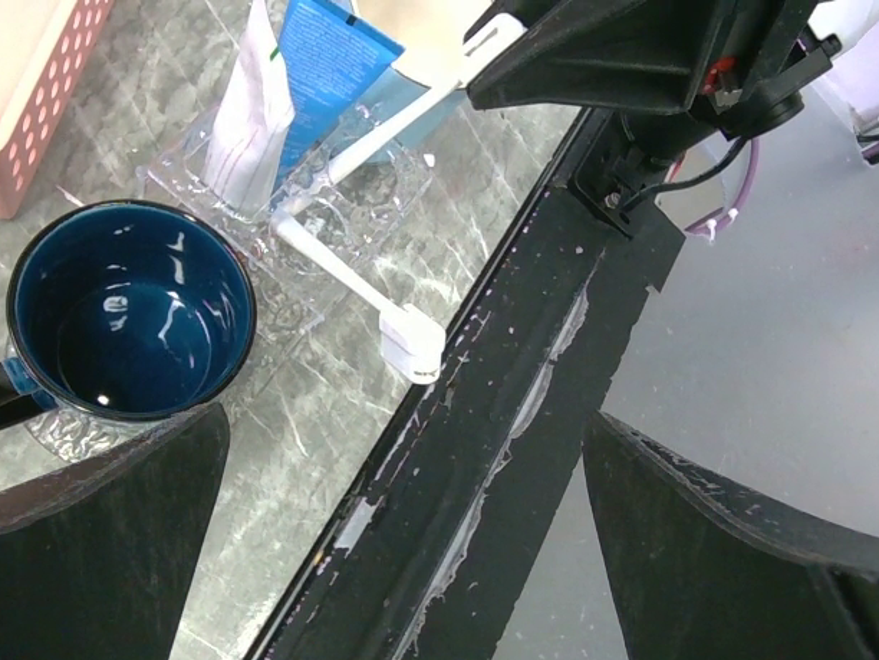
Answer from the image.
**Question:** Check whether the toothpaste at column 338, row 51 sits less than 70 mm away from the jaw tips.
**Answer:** No

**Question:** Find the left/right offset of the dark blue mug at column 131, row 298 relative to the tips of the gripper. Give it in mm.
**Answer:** Looks like 139 mm to the left.

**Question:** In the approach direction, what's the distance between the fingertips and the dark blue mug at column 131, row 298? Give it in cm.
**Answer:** Roughly 12.6 cm ahead of the tips.

